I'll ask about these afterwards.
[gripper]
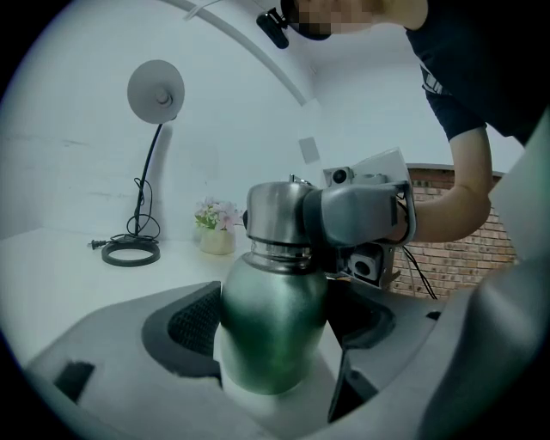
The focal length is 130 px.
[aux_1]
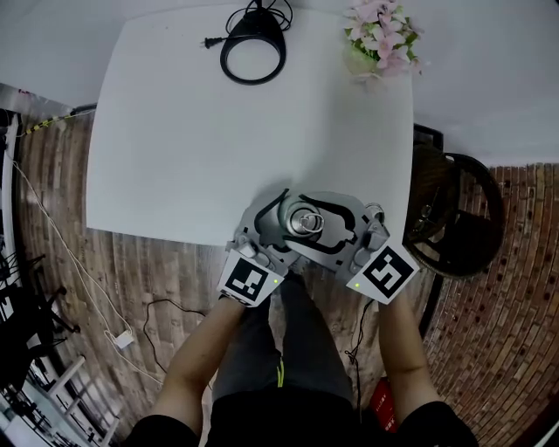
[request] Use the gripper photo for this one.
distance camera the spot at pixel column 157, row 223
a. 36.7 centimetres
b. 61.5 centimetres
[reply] a. 36.7 centimetres
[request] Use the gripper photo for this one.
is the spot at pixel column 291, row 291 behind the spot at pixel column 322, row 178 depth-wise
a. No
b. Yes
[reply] a. No
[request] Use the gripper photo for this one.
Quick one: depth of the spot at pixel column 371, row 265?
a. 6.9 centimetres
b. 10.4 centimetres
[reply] b. 10.4 centimetres
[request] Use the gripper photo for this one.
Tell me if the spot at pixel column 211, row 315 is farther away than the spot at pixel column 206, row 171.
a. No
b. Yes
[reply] a. No
